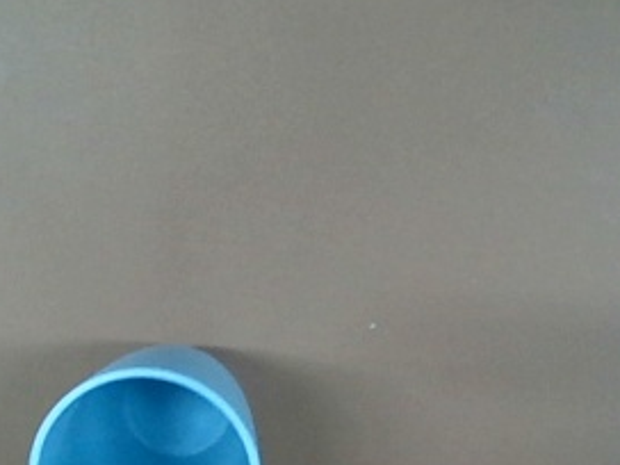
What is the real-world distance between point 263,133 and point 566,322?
15.8cm

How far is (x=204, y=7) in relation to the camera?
386 mm

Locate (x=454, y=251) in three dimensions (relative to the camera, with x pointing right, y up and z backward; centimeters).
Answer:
(6.4, -0.9, -39.3)

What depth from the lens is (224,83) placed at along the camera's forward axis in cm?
38.8

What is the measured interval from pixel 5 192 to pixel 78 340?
0.07 metres

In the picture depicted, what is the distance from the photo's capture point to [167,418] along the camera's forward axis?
396 millimetres

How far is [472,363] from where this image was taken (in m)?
0.40

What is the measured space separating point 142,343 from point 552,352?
185 millimetres

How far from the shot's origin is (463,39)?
1.274 ft

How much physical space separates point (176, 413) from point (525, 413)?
15.9cm

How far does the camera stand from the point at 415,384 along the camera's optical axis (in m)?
0.40

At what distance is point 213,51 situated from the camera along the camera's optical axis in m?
0.39

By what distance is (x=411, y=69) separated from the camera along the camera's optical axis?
15.29 inches

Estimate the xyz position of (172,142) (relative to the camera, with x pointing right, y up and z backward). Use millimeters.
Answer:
(-60, 38, -389)

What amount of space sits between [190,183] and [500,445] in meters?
0.18

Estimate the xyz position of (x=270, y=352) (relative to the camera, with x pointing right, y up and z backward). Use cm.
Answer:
(-1.8, -5.4, -39.5)

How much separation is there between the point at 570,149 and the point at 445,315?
3.52 inches

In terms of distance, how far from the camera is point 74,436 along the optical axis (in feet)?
1.08
